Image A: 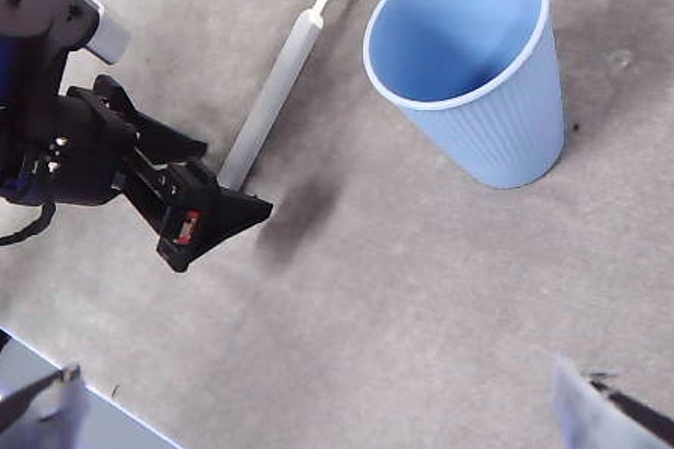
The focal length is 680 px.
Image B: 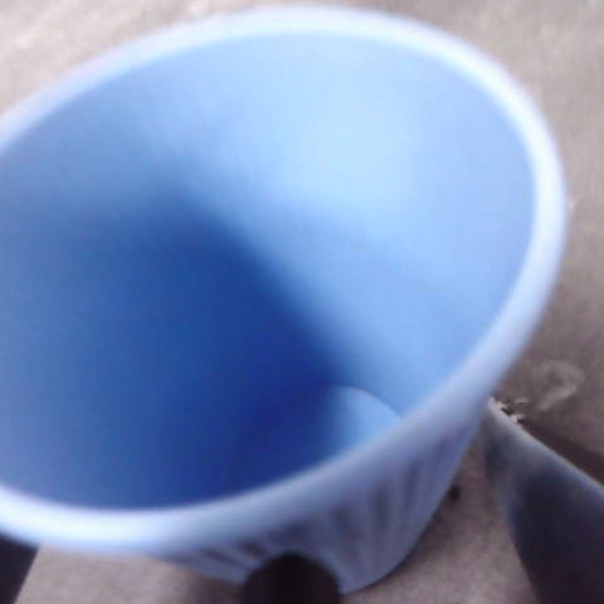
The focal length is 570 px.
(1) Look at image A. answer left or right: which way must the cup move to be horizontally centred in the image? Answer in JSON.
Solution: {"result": "left"}
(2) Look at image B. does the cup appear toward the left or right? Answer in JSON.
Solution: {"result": "left"}
